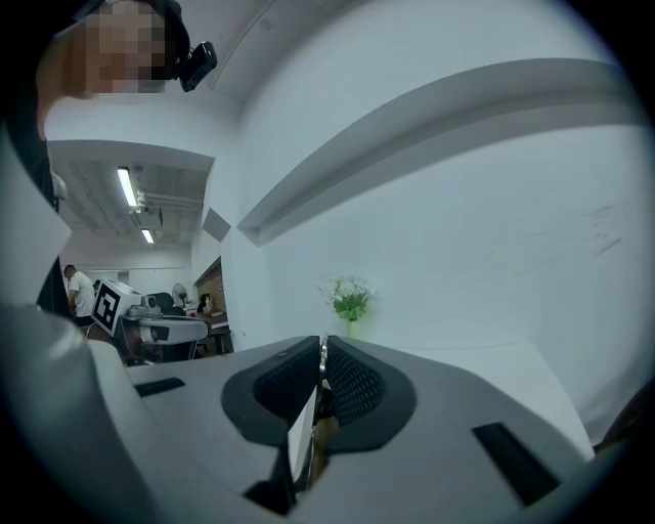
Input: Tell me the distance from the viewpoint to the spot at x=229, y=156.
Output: Depth: 1108 millimeters.
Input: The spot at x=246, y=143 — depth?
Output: Approximately 1017 millimeters.
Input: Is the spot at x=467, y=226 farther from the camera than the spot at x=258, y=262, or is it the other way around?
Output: Farther: the spot at x=258, y=262
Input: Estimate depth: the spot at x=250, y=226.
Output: Depth: 1104 millimeters.
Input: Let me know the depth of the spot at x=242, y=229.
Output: Approximately 1086 millimeters.
